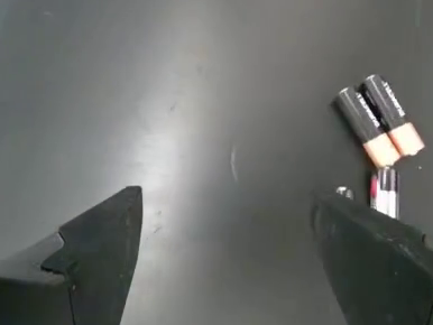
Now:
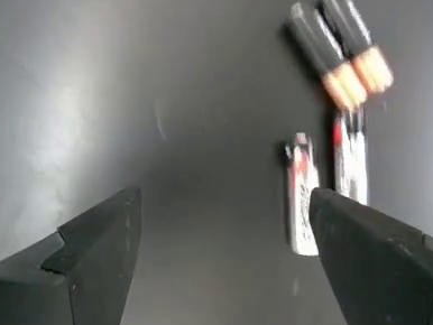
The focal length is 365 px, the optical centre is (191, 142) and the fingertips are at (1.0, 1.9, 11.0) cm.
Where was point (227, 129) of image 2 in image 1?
[283, 178]
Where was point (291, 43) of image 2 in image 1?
[339, 114]
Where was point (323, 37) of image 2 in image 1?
[363, 111]
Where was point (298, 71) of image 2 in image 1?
[345, 137]
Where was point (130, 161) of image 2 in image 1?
[208, 194]
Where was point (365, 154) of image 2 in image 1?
[396, 203]
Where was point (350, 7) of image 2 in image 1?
[387, 89]
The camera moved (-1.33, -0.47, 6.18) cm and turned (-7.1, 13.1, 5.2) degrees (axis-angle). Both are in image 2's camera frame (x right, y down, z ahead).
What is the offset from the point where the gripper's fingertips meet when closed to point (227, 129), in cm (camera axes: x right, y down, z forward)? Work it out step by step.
In image 1: (283, 178)
Lens distortion: small
Without the rotation = (283, 178) rotated by (7.1, -13.1, -5.2) degrees = (198, 128)
Disparity in x = 198 − 227 = -29 px
Pixels from centre = 198 − 191 = 7 px
Depth = (focal length × move right − pixels from centre × move ahead) / disparity = (365 × (-1.33) − 7 × 6.18) / (-29) = (-485.45 − 43.26) / (-29) = -528.71 / (-29) = 18.2 cm
Right of the camera = (x − centre x) × depth / focal length = (227 − 191) × 18.2 / 365 = 1.8 cm
Down from the camera = (y − centre y) × depth / focal length = (129 − 142) × 18.2 / 365 = -0.6 cm
From the fingertips = (right, down, depth) − fingertips = (1.8, -0.6, 18.2) − (1.0, 1.9, 11.0) = (0.8, -2.5, 7.2) cm
Is that point where the fingertips would close? no
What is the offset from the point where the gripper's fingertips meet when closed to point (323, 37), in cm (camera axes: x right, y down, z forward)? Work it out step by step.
In image 1: (363, 111)
Lens distortion: small
Without the rotation = (363, 111) rotated by (7.1, -13.1, -5.2) degrees = (267, 58)
Disparity in x = 267 − 323 = -56 px
Pixels from centre = 267 − 191 = 76 px
Depth = (focal length × move right − pixels from centre × move ahead) / disparity = (365 × (-1.33) − 76 × 6.18) / (-56) = (-485.45 − 469.68) / (-56) = -955.13 / (-56) = 17.1 cm
Right of the camera = (x − centre x) × depth / focal length = (323 − 191) × 17.1 / 365 = 6.2 cm
Down from the camera = (y − centre y) × depth / focal length = (37 − 142) × 17.1 / 365 = -4.9 cm
From the fingertips = (right, down, depth) − fingertips = (6.2, -4.9, 17.1) − (1.0, 1.9, 11.0) = (5.2, -6.8, 6.1) cm
Is that point where the fingertips would close? no
